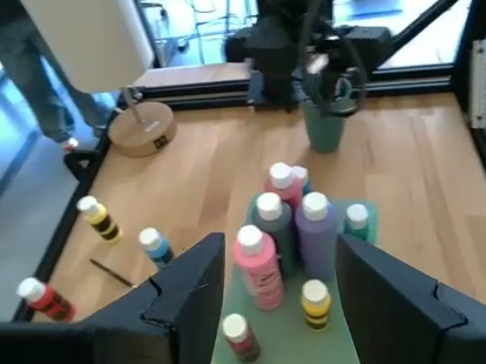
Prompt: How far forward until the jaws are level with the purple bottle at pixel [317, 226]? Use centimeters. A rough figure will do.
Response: around 30 centimeters

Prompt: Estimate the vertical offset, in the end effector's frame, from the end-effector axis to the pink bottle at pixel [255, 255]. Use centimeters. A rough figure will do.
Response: 17 centimeters down

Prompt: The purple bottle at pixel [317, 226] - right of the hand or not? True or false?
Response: true

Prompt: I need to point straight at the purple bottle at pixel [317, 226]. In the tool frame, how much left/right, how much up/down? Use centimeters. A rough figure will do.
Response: 7 centimeters right; 14 centimeters down

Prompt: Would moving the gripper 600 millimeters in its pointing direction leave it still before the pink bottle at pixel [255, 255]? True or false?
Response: false

